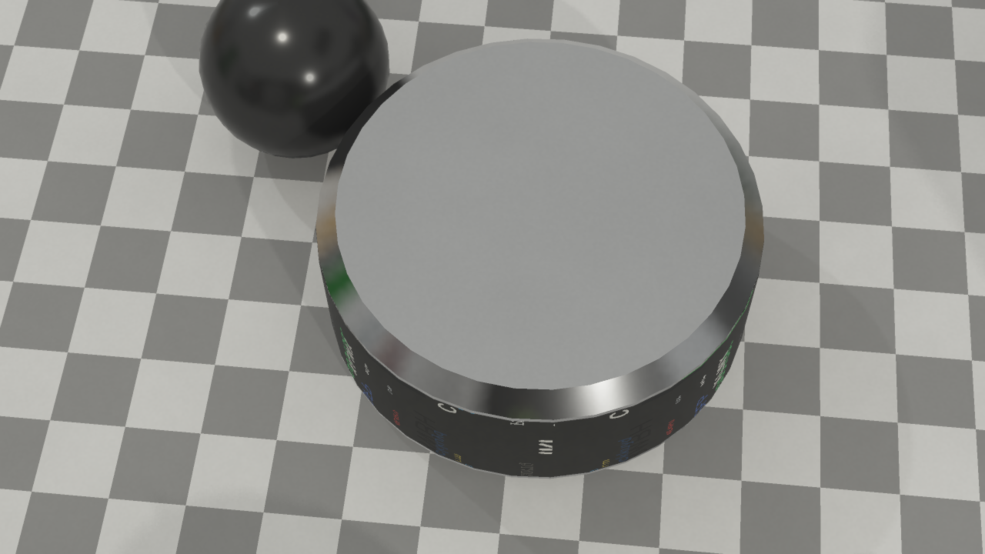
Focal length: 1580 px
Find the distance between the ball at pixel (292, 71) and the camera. About 314 millimetres.
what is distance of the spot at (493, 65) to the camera About 314 millimetres.
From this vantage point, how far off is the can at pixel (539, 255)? About 292 millimetres.
